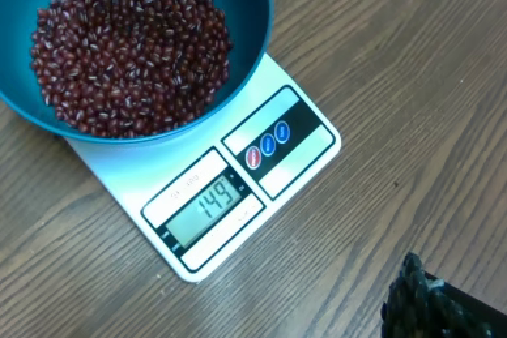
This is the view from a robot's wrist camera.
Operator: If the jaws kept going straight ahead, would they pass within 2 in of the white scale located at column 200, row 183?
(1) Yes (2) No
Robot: (2) No
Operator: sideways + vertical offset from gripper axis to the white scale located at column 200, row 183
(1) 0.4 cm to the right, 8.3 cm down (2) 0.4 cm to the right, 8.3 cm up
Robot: (1) 0.4 cm to the right, 8.3 cm down
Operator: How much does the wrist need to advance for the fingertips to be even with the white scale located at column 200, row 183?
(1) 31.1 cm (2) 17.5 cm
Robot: (2) 17.5 cm
